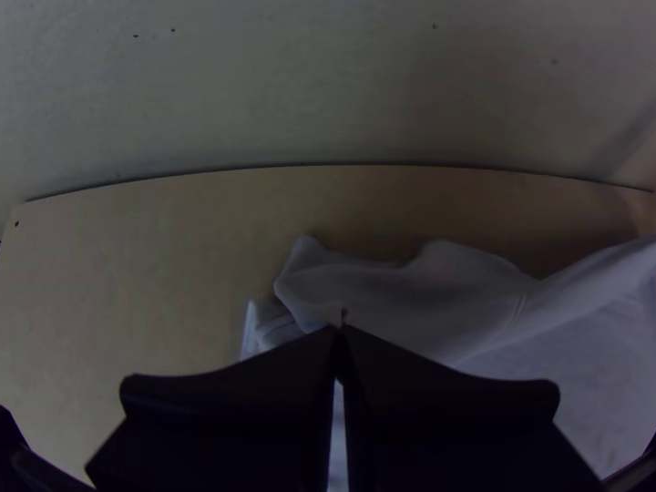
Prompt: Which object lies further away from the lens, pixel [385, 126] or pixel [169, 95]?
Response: pixel [385, 126]

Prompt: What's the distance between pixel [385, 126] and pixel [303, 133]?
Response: 8 centimeters

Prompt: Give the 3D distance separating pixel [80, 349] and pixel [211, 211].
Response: 16 centimeters

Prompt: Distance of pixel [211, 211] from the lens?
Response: 25 centimeters

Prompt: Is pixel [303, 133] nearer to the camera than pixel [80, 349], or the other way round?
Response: pixel [80, 349]

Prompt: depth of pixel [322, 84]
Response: 23 centimeters

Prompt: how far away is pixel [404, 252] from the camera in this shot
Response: 26 centimeters

